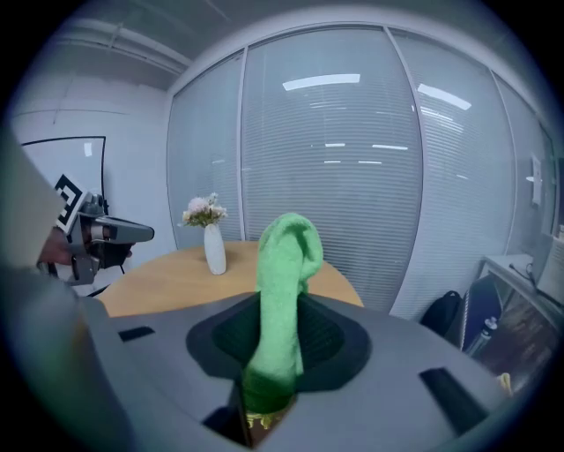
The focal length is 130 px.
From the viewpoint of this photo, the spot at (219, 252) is 47.0cm away.
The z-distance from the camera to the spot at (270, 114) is 68.7cm.
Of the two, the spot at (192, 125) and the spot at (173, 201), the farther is the spot at (173, 201).
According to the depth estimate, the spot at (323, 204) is 71.5cm from the camera.
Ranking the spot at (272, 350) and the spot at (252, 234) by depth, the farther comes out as the spot at (252, 234).
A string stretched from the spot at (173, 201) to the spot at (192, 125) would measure 81.4cm.
